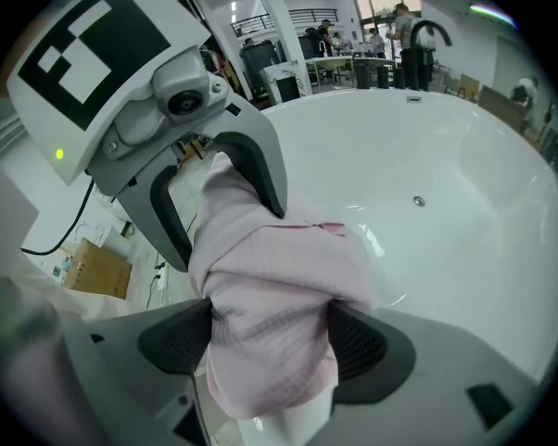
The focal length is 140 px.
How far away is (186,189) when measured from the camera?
1498mm

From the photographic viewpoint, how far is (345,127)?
389 mm

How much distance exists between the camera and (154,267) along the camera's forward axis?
0.83m

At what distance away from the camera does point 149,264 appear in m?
0.86
